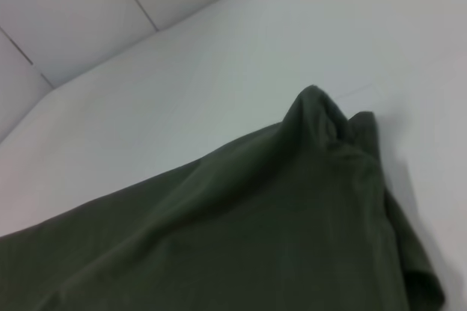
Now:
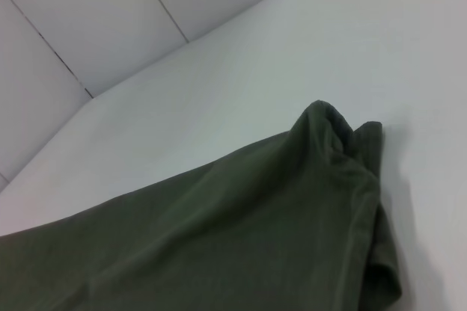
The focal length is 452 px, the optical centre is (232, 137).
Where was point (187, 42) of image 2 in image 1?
[157, 30]
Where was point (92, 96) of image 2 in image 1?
[53, 87]
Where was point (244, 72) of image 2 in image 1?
[223, 77]
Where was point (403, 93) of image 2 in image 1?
[425, 131]
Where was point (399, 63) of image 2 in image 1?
[413, 87]
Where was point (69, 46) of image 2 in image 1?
[25, 32]
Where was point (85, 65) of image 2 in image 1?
[44, 53]
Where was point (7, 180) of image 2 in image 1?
out of view
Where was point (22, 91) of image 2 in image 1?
out of view
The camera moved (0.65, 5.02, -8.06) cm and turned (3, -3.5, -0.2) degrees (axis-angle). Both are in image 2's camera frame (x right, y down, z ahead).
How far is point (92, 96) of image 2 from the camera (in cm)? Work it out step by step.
Same point in image 1: (53, 87)
Lens distortion: small
Without the rotation = (53, 87) rotated by (-3, 3.5, 0.2) degrees = (85, 111)
Parallax in y = 111 - 96 = 15 px
Pixels from centre = 111 - 137 = -26 px
Depth = (focal length · move down - pixels from centre · move ahead) / parallax = (452 · 5.02 - (-26) · (-8.06)) / 15 = (2269.04 - 209.56) / 15 = 2059.48 / 15 = 137.3 cm
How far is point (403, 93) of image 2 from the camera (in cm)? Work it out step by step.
Same point in image 1: (425, 131)
Lens distortion: small
Without the rotation = (425, 131) rotated by (-3, 3.5, 0.2) degrees = (459, 156)
Parallax in y = 156 - 93 = 63 px
Pixels from centre = 156 - 137 = 19 px
Depth = (focal length · move down - pixels from centre · move ahead) / parallax = (452 · 5.02 - 19 · (-8.06)) / 63 = (2269.04 - (-153.14)) / 63 = 2422.18 / 63 = 38.4 cm
